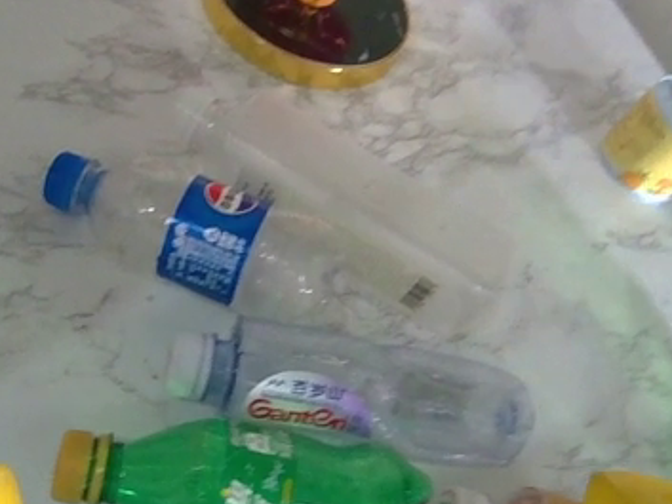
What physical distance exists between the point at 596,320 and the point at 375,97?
214mm

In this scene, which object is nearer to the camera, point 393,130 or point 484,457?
point 484,457

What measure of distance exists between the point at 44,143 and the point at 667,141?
422 millimetres

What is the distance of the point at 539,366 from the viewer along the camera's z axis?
0.462 m

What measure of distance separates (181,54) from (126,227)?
16.5cm

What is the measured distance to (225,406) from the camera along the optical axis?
1.101ft

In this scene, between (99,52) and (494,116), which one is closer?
(99,52)

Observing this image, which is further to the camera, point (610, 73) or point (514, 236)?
point (610, 73)

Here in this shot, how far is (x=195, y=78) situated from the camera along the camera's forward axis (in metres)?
0.481

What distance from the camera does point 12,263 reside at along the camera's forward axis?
37.1 cm

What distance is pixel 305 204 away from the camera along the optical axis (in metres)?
0.403

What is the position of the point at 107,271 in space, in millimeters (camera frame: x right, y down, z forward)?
(-121, 10, 389)

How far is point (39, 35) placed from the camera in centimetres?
45.4

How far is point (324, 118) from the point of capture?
19.87 inches

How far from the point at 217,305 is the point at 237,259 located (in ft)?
0.169

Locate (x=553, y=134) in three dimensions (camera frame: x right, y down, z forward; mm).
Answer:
(166, -90, 585)

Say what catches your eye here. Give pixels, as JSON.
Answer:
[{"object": "blue-capped clear bottle", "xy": [240, 240]}]

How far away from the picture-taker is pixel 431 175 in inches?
20.20
